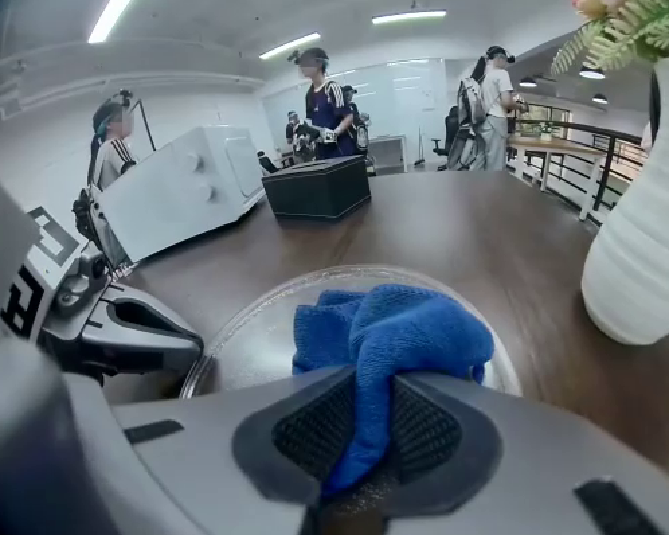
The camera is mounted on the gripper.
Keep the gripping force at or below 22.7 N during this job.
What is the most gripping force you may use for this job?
22.7 N
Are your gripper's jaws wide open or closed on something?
Closed on something
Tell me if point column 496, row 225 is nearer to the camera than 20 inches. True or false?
True
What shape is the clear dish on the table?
The clear dish is round.
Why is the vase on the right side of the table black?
The vase on the right isn't black; it is white.
